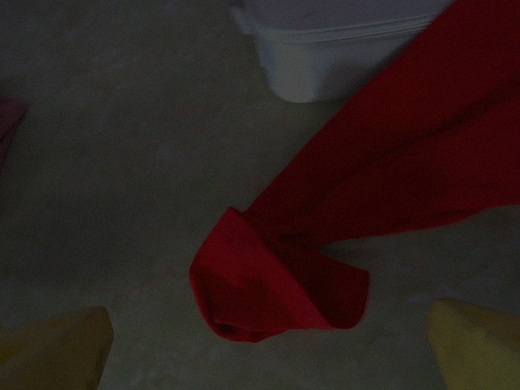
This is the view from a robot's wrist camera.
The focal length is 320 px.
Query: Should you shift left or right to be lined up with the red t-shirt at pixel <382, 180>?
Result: Right
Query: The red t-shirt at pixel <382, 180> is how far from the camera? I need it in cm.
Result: Around 26.0 centimetres
